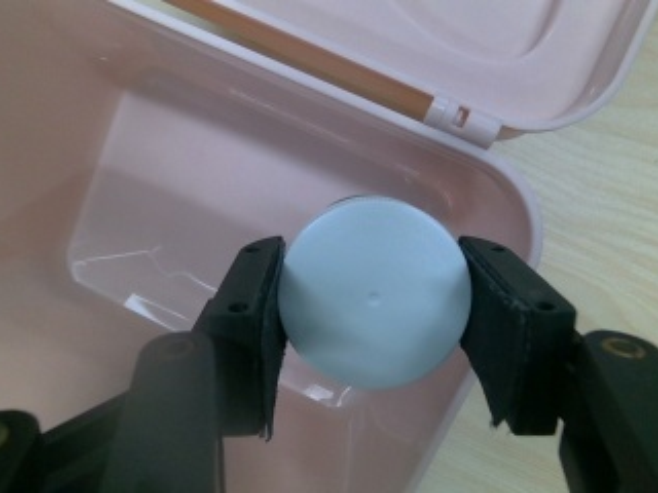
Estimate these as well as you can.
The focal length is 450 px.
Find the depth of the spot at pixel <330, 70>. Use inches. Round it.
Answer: 5 inches from the camera.
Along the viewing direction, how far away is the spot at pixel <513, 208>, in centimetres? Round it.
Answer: Depth: 13 centimetres.
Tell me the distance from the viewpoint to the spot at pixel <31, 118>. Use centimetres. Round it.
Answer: Estimated at 21 centimetres.
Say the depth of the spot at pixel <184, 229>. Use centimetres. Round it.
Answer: 26 centimetres or so.
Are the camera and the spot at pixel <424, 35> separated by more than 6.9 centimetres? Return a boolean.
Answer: True
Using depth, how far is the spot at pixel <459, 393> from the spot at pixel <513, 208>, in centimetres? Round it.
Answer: Just about 6 centimetres.
